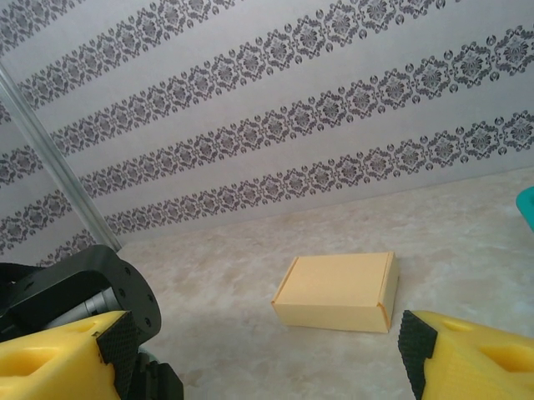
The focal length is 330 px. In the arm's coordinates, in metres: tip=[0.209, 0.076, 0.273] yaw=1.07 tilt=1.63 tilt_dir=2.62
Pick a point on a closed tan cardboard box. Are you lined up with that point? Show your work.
Closed tan cardboard box: at (338, 292)
Where the gripper would land if lowered vertically: below the picture
Gap right in the picture ≈ 0.014 m
Gap up in the picture ≈ 0.272 m
Picture right, in the arm's axes = (cos(yaw), sin(yaw)) = (cos(1.07), sin(1.07)) = (0.480, 0.877)
Picture up, in the arm's axes = (-sin(yaw), cos(yaw)) = (-0.877, 0.480)
Move = gap right × picture right + gap up × picture up = 0.014 × (0.480, 0.877) + 0.272 × (-0.877, 0.480) = (-0.232, 0.143) m
New position = tip + move = (0.209, 0.076) + (-0.232, 0.143) = (-0.023, 0.219) m
Length of the move = √((-0.232)² + 0.143²) = 0.273 m
Lined up (within 0.02 m)? 0.273 ≥ 0.02, so no
